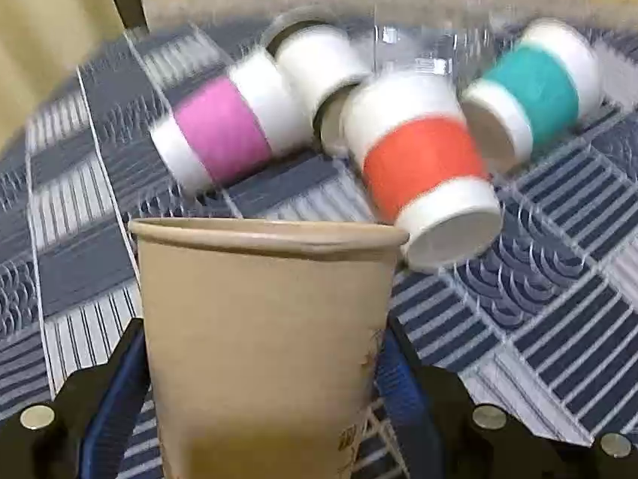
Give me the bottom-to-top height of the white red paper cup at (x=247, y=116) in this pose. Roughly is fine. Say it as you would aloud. seven centimetres
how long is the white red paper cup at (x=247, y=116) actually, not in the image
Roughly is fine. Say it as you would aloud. nine centimetres
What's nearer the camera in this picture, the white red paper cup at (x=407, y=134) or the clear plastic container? the white red paper cup
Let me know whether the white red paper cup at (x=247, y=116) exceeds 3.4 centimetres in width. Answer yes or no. yes
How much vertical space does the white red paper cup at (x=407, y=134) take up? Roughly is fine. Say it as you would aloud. seven centimetres
